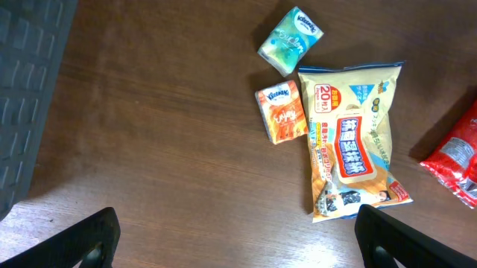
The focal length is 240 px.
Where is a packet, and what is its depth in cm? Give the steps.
Position in the image: (295, 34)
Opposite edges: (271, 64), (309, 19)
Size in pixels = √((309 - 271)² + (64 - 19)²) = 59 px
Real size ≈ 7.3 cm
Depth = focal length × real size / size in pixels = 240 × 7.3 / 59 = 29.7 cm
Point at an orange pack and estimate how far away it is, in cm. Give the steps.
Position in the image: (279, 100)
Opposite edges: (274, 85), (291, 139)
Size in pixels = √((291 - 274)² + (139 - 85)²) = 57 px
Real size ≈ 7.5 cm
Depth = focal length × real size / size in pixels = 240 × 7.5 / 57 = 31.6 cm
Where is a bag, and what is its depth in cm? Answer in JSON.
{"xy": [451, 163], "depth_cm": 35.0}
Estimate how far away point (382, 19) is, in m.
0.353
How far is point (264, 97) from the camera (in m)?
0.308
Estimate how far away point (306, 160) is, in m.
0.356
